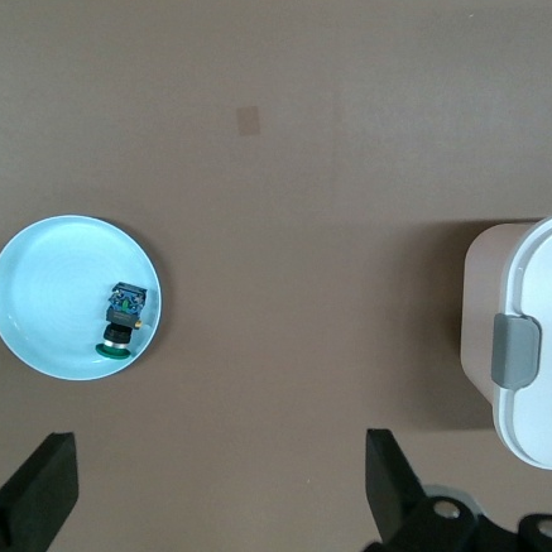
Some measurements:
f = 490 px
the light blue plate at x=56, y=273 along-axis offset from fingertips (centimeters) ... 37.8
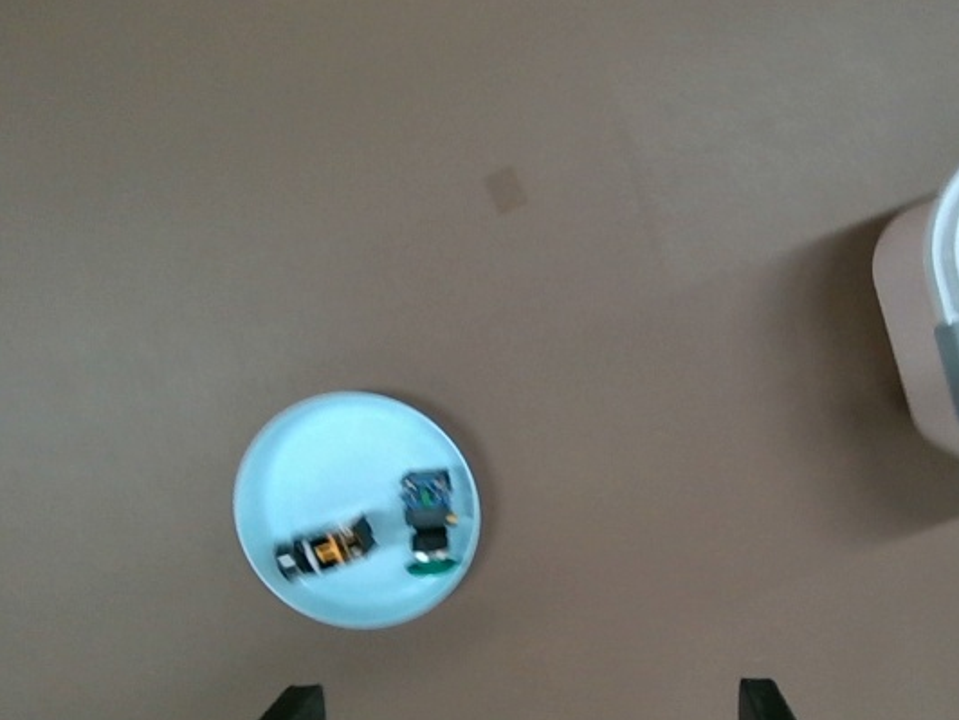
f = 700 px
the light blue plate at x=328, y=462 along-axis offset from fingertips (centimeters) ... 38.0
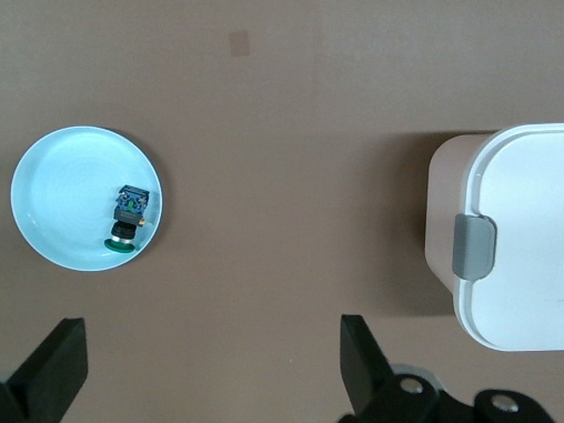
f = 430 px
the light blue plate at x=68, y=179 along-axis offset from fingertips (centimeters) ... 37.8
